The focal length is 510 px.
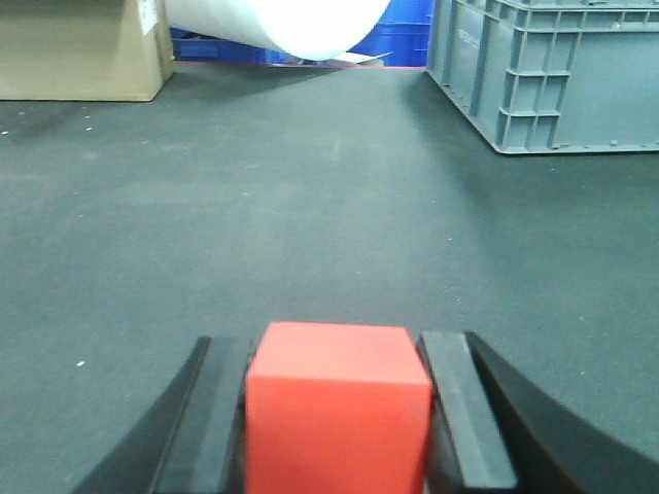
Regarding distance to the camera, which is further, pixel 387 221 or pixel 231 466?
pixel 387 221

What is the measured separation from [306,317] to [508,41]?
1.775 ft

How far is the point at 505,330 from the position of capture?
0.475m

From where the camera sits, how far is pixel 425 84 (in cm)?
114.1

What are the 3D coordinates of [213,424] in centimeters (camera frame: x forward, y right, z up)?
(7.9, -1.8, -3.0)

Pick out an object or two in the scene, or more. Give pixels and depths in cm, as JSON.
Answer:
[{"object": "block", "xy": [339, 413], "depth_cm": 9.0}]

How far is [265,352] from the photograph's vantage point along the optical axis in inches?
3.86

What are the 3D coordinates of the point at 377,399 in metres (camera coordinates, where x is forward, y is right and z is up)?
(0.089, 0.008, -0.030)

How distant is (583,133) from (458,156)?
7.39 inches

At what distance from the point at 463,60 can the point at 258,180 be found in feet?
1.633

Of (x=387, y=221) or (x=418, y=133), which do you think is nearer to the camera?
(x=387, y=221)

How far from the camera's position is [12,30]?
98.5 cm

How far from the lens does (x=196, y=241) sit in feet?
1.996

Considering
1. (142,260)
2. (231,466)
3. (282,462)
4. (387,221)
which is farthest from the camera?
(387,221)

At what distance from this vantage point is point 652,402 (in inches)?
15.89

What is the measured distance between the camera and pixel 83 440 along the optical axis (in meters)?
0.373

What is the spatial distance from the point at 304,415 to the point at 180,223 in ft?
1.917

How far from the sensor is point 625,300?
51.2 cm
